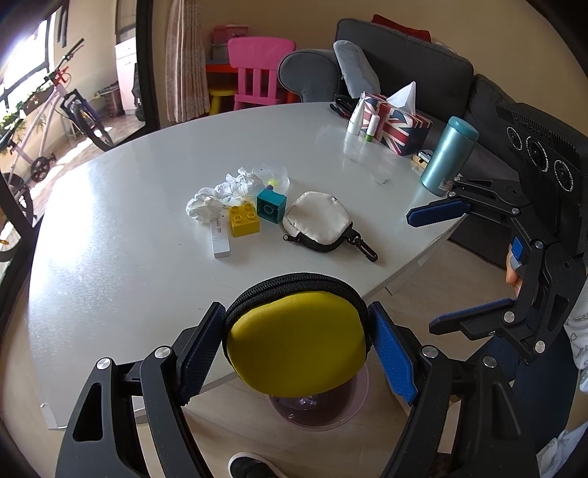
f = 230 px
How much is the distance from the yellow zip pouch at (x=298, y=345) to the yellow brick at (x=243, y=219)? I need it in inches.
7.3 in

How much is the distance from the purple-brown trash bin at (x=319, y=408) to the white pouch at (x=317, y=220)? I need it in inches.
20.1 in

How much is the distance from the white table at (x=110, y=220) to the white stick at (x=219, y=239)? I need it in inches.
7.6 in

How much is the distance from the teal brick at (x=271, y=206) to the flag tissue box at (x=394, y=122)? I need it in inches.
14.8 in

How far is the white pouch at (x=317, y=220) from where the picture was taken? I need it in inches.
10.5 in

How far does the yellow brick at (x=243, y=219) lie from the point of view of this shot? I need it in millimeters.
251 mm

